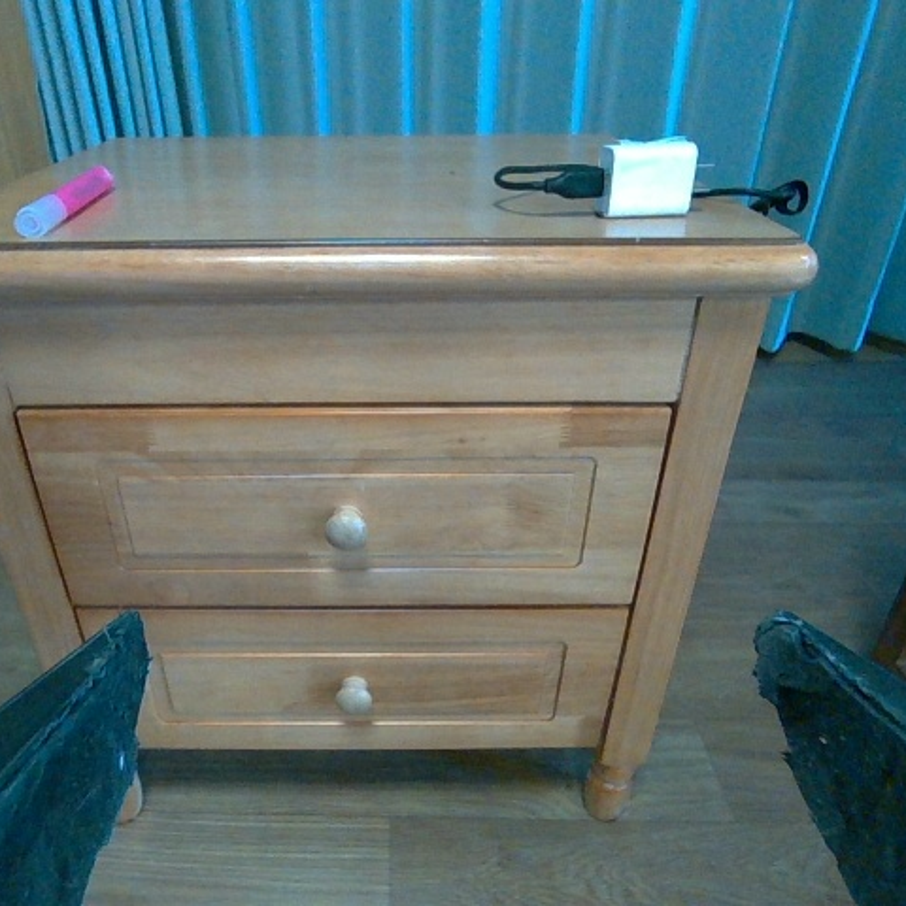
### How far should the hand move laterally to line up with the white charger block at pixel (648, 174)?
right by 137 mm

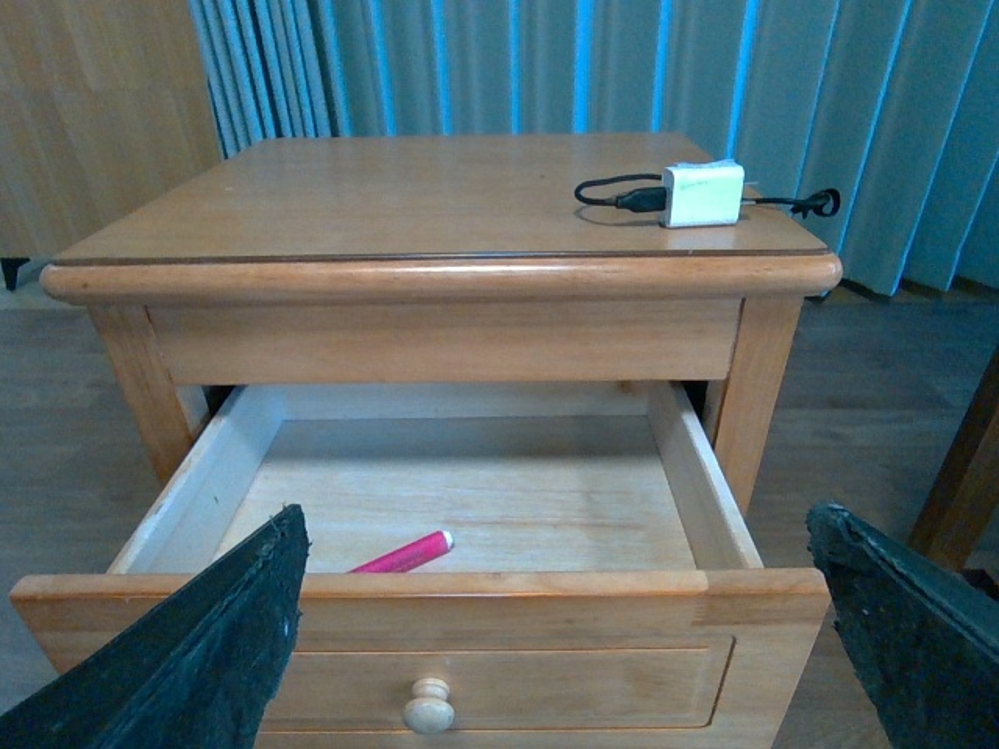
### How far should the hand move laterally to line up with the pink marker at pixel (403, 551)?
left by 74 mm

